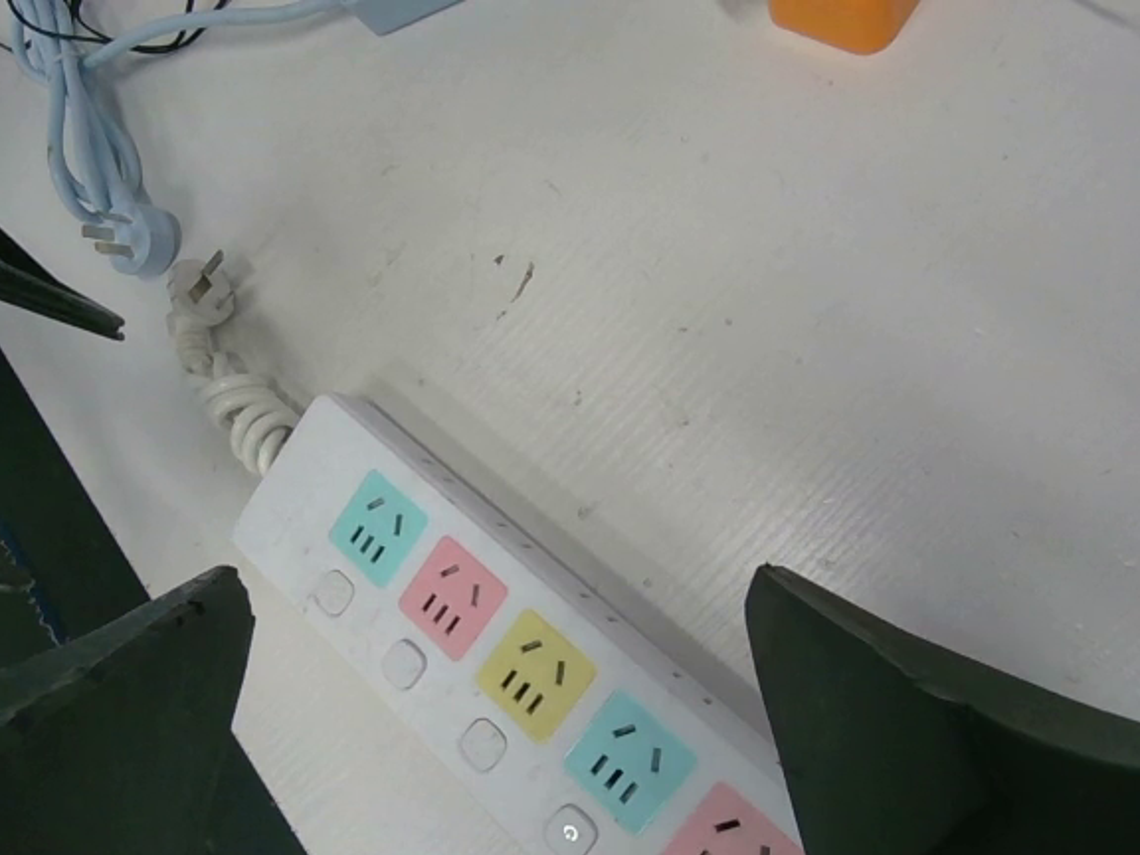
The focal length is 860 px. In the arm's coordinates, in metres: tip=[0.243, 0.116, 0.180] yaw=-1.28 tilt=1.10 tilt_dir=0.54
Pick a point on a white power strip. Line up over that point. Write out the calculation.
White power strip: at (620, 772)
Where the gripper would land: (706, 603)
Gap right in the picture ~ -0.025 m
Gap up in the picture ~ -0.054 m
Picture right, in the arm's axes = (cos(yaw), sin(yaw)) = (cos(-1.28), sin(-1.28)) = (0.287, -0.958)
Picture up, in the arm's axes = (-sin(yaw), cos(yaw)) = (0.958, 0.287)
Move = gap right * picture right + gap up * picture up = -0.025 * (0.287, -0.958) + (-0.054) * (0.958, 0.287) = (-0.059, 0.008) m
Target = tip + move = (0.243, 0.116) + (-0.059, 0.008) = (0.184, 0.124) m
Distance to move = sqrt((-0.059)**2 + 0.008**2) = 0.060 m
Already lined up (within 0.02 m)? 0.060 >= 0.02, so no
